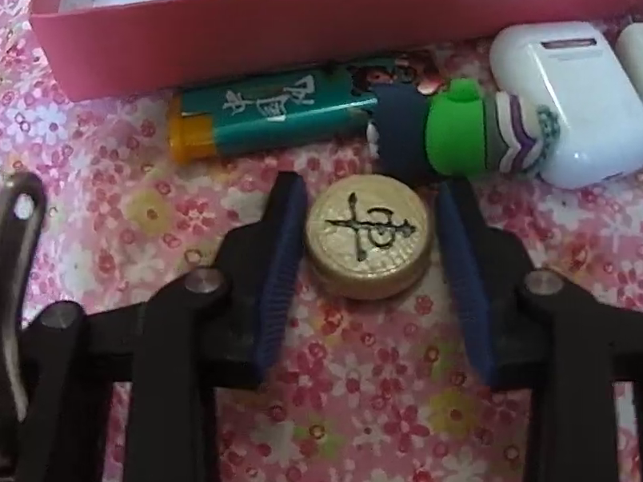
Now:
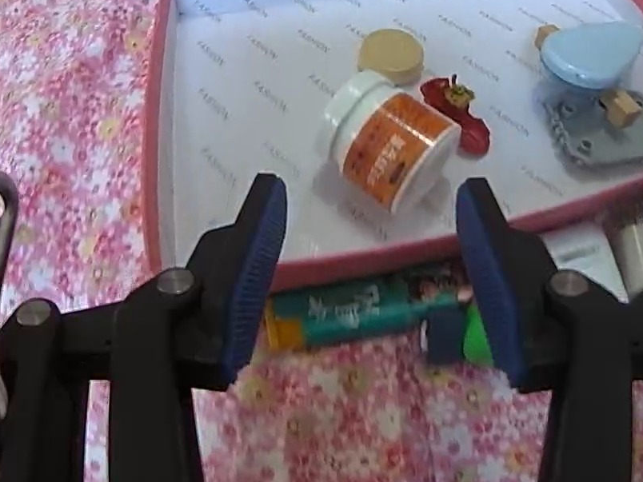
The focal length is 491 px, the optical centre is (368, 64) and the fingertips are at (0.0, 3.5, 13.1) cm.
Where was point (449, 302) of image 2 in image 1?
[406, 95]
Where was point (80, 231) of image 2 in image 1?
out of view
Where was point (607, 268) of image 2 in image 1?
[608, 63]
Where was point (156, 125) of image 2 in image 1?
out of view
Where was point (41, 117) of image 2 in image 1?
out of view
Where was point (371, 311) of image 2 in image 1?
[303, 105]
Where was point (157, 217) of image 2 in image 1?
[60, 8]
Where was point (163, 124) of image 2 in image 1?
out of view
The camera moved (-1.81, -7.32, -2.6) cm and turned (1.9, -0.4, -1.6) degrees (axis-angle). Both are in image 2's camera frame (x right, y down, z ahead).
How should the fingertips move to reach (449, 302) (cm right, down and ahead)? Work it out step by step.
Same point in image 1: (406, 95)
Lens distortion: too large to triangulate
Depth: about 16.1 cm
Right of the camera: about 2.9 cm
Down from the camera: about 8.6 cm
From the fingertips = (right, down, depth) - fingertips = (2.9, 8.6, 16.1) - (0.0, 3.5, 13.1) = (2.9, 5.1, 3.0) cm
Would the fingertips close on that exact spot? no
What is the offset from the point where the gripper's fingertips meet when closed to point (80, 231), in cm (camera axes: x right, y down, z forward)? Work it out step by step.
Same point in image 1: out of view, so can't triangulate
Depth: about 16.9 cm
Right of the camera: about -11.9 cm
Down from the camera: about 6.9 cm
From the fingertips = (right, down, depth) - fingertips = (-11.9, 6.9, 16.9) - (0.0, 3.5, 13.1) = (-11.9, 3.4, 3.8) cm
Would the fingertips close on that exact spot? no
